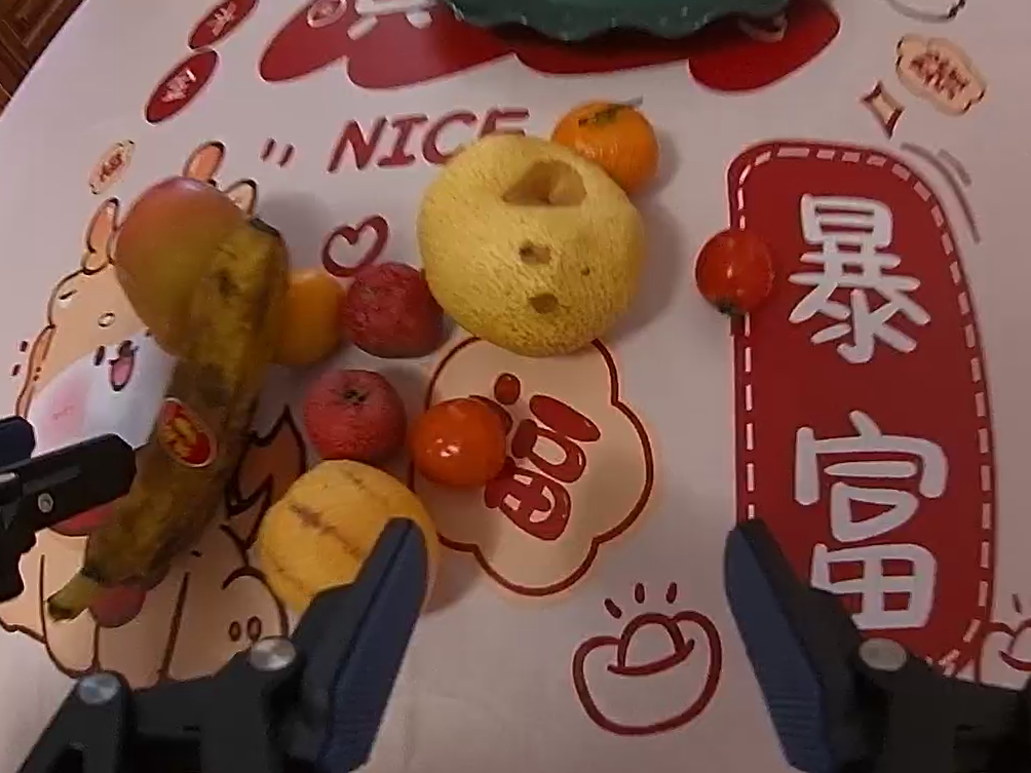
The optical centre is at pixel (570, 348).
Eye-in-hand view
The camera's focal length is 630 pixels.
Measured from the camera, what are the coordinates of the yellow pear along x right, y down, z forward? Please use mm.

(-11, -32, 164)

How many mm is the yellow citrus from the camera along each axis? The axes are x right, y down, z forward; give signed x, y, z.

(-60, 42, 147)

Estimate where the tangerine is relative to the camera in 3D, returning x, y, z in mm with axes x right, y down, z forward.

(11, -77, 206)

